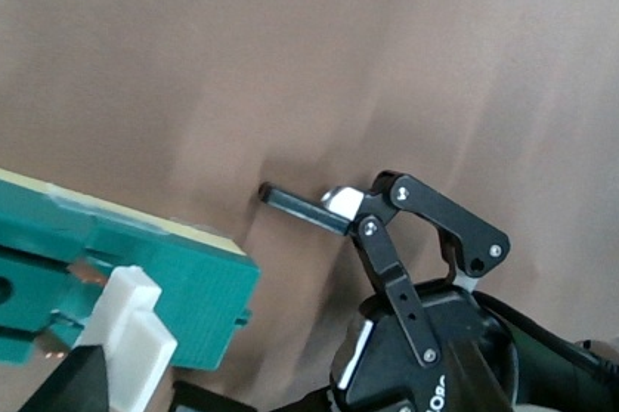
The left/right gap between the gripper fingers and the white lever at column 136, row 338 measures 3 centimeters to the left.
